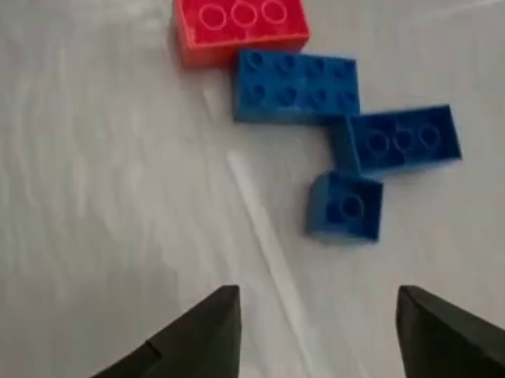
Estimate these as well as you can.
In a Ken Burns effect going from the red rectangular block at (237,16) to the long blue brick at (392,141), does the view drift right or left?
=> right
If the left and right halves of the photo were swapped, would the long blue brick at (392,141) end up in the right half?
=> no
